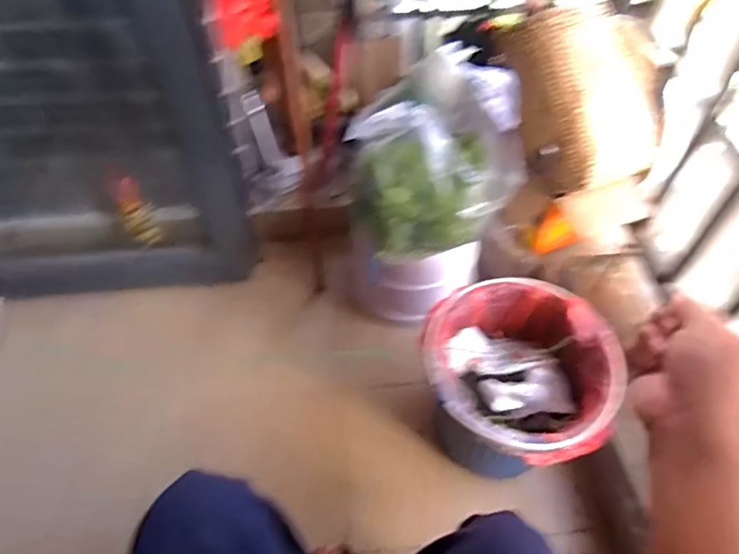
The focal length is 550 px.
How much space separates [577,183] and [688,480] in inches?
27.58

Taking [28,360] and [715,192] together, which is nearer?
[715,192]

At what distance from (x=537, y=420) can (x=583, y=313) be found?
0.194m

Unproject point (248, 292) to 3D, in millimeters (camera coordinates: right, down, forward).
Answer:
(-282, 36, 1288)

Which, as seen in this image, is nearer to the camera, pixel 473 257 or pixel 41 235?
pixel 473 257

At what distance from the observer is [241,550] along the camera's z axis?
49.8cm

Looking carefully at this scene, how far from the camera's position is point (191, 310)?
1.281m

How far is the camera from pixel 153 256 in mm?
1221

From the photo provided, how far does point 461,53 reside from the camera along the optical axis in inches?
42.41

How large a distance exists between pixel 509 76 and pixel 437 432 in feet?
2.165

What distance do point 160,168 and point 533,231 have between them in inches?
30.90

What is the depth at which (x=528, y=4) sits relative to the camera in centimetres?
115.9

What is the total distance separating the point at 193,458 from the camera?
45.20 inches

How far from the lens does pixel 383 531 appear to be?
3.300 feet

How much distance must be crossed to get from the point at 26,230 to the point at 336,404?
2.728ft

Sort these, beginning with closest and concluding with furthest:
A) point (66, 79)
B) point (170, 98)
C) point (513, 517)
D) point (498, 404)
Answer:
point (513, 517)
point (498, 404)
point (170, 98)
point (66, 79)

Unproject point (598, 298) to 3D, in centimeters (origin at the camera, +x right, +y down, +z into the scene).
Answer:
(41.3, 3.8, 99.4)

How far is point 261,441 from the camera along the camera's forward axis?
3.831 ft

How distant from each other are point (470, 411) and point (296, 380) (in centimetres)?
54.1

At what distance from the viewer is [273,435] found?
3.849 ft

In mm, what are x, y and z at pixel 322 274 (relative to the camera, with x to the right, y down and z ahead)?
(-108, -6, 1269)

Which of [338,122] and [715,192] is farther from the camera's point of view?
[338,122]

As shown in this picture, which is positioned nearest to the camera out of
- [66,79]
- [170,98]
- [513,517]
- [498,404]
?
[513,517]
